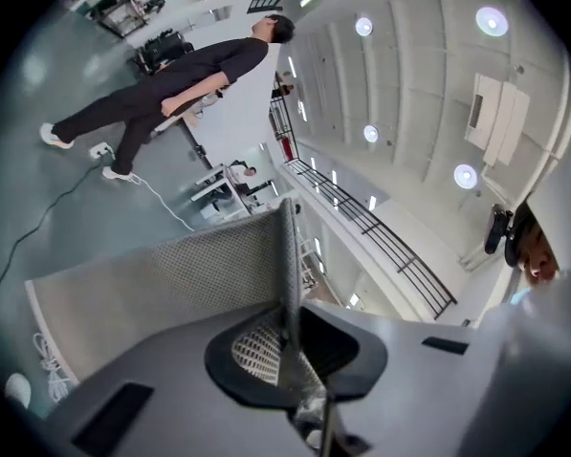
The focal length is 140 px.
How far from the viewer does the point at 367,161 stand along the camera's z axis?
4.186 m

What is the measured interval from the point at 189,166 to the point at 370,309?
5.767 meters

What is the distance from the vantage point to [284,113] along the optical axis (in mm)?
4963

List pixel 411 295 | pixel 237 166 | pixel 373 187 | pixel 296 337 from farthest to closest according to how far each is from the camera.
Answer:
1. pixel 373 187
2. pixel 237 166
3. pixel 411 295
4. pixel 296 337

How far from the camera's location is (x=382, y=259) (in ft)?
8.798

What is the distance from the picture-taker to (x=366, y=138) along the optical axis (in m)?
3.776

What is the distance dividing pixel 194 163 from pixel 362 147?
4.973 metres

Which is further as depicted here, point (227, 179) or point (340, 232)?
point (340, 232)

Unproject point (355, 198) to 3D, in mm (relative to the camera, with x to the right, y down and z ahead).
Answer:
(2488, -1095, 4820)

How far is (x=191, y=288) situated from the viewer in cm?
12.2

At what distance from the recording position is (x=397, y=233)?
3.190 m

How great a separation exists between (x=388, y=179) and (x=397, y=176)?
0.952ft

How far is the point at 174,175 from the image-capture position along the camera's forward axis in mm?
1929

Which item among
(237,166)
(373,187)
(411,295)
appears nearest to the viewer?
(411,295)

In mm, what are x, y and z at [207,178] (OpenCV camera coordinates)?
(-1662, -1072, 2798)

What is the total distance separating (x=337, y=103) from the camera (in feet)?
12.614

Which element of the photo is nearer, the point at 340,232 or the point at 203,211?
the point at 203,211

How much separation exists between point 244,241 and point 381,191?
5.149 metres

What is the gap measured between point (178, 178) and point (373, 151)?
204.33 inches

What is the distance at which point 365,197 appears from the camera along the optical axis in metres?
4.586

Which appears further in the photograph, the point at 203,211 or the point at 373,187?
the point at 373,187

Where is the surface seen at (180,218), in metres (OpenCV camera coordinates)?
(-1.393, -0.142, 1.690)

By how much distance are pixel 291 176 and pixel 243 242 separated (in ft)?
19.120
